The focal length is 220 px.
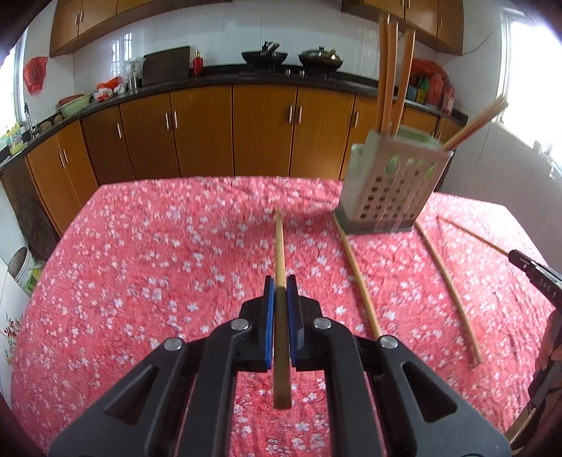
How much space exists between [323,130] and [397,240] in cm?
117.2

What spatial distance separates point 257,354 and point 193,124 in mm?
1346

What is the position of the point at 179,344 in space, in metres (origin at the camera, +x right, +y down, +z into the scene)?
(-0.034, 0.039, 0.060)

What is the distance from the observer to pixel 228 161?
1.324 meters

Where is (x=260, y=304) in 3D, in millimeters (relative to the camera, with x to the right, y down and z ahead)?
(-8, 32, 89)

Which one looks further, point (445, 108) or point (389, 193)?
point (445, 108)

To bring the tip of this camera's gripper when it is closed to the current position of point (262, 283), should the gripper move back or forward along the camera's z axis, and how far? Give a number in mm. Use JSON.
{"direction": "forward", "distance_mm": 84}

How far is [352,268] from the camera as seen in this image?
0.765 feet

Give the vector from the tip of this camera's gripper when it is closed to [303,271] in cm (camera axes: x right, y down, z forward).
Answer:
(2.6, 1.1, 10.0)

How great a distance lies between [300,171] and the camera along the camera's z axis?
145.2cm

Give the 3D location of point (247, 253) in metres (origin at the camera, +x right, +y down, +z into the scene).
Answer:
(-0.037, 0.028, 0.243)

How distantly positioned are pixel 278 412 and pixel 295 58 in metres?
1.907

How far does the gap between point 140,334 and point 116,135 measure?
1480 mm

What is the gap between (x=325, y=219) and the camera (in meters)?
0.299

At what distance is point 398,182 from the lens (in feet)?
0.742

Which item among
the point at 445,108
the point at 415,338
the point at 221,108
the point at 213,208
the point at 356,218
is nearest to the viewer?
the point at 415,338

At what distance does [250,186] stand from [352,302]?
0.769 ft

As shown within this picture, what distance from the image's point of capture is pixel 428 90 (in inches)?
49.05

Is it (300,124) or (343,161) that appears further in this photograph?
(343,161)

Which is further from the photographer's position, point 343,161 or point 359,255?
point 343,161

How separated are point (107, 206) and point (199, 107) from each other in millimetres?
1025

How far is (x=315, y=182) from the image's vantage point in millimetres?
370

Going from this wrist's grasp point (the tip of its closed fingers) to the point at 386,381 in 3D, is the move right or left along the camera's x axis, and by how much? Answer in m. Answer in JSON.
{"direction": "right", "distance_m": 0.032}

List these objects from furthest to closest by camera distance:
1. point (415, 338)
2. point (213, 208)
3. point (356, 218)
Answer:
1. point (213, 208)
2. point (356, 218)
3. point (415, 338)

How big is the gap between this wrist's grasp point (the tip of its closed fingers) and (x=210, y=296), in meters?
0.101

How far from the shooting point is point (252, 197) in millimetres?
324

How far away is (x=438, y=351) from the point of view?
0.154 meters
